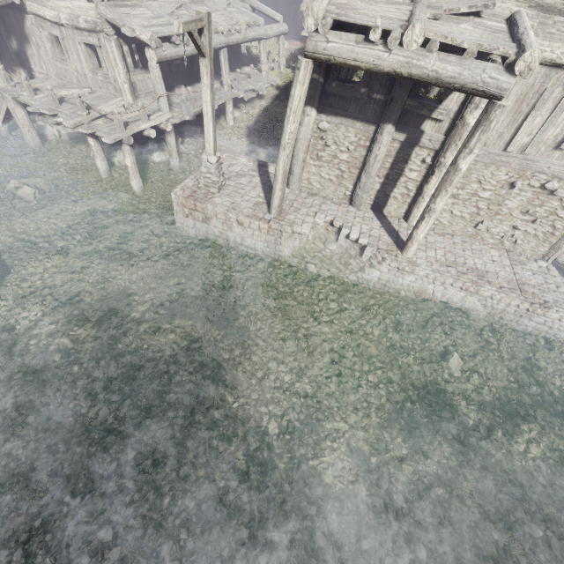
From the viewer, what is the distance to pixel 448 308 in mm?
9477

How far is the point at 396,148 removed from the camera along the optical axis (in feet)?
30.5

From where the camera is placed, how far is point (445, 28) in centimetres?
615

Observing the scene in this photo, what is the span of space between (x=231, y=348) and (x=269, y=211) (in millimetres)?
4908

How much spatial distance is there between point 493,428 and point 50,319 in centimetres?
1221

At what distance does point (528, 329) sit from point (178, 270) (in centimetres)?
1166

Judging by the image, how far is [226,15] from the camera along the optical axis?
1435 centimetres

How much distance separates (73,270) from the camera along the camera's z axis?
30.7 feet

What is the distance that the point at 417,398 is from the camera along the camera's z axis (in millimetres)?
7422

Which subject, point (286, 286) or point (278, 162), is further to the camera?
point (286, 286)

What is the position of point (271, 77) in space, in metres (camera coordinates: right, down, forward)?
(-0.64, -12.86, 17.78)

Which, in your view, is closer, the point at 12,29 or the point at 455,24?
the point at 455,24

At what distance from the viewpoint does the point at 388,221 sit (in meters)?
10.6

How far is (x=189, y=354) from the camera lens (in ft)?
25.2

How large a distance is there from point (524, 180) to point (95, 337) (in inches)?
537

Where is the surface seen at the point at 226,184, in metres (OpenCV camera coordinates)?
(-2.14, -3.73, 10.80)

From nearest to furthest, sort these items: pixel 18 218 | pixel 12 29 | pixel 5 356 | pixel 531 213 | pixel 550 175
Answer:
pixel 5 356 → pixel 550 175 → pixel 531 213 → pixel 18 218 → pixel 12 29

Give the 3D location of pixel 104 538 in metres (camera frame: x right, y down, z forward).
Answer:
(-3.17, 4.59, 5.04)

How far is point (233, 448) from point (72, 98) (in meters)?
14.0

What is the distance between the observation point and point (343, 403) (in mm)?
7164

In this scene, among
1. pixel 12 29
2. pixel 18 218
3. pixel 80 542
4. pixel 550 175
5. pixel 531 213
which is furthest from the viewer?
pixel 12 29

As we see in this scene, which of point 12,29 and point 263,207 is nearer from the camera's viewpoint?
point 263,207

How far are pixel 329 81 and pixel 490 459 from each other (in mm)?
10982
